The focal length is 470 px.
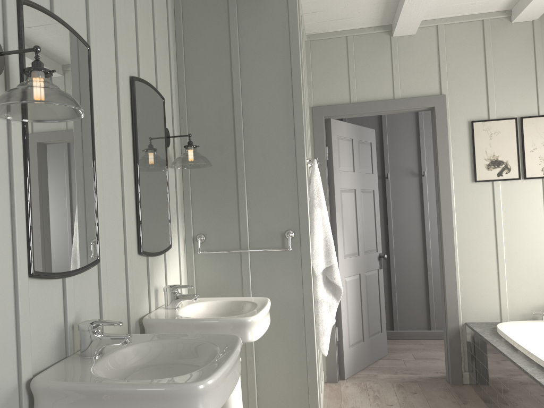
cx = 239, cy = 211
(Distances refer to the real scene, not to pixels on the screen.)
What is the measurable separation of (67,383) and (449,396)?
9.68 ft

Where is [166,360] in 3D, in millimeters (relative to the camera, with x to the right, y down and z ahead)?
(-264, 539, 1692)

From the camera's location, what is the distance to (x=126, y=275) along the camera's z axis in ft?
6.68

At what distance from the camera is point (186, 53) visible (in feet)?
9.56

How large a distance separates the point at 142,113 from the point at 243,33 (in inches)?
37.9

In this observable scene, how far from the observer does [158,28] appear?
8.59 feet

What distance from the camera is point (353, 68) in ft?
12.2

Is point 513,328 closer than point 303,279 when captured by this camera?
No

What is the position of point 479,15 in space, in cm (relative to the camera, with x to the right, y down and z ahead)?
(181, -147, 353)

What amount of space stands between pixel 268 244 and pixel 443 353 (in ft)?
8.32

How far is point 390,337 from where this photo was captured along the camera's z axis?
192 inches

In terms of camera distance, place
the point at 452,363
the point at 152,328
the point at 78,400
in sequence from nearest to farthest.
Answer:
the point at 78,400 → the point at 152,328 → the point at 452,363

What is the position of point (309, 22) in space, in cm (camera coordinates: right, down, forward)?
(53, -142, 353)

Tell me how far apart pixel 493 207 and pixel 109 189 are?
2907 mm

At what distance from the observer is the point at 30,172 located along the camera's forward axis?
54.6 inches

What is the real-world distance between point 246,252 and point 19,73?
67.8 inches

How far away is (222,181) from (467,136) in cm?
199

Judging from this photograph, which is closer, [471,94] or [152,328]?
[152,328]

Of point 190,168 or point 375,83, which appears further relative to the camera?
point 375,83

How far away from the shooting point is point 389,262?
16.1ft

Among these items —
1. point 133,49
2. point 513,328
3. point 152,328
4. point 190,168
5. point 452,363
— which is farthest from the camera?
point 452,363

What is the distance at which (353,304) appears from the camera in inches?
154

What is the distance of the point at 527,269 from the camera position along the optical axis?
3463 mm
